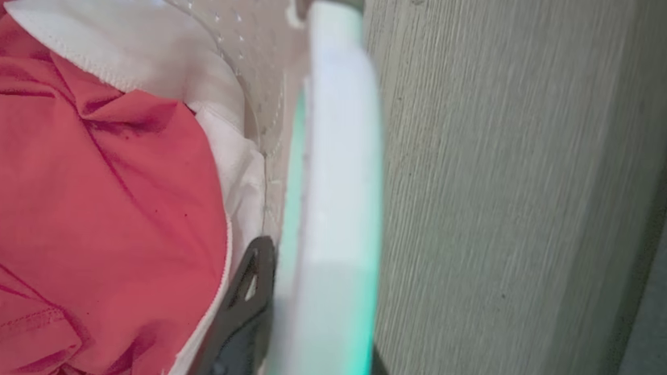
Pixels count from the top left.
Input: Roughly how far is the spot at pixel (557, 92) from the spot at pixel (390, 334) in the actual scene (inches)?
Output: 6.4 inches
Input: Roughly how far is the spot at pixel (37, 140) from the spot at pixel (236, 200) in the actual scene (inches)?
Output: 3.3 inches
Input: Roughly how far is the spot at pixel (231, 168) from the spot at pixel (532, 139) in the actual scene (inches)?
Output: 6.5 inches
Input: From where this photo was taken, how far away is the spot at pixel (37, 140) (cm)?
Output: 14.6 centimeters
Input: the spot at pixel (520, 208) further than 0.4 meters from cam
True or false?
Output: false
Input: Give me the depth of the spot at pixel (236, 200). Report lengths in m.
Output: 0.168 meters
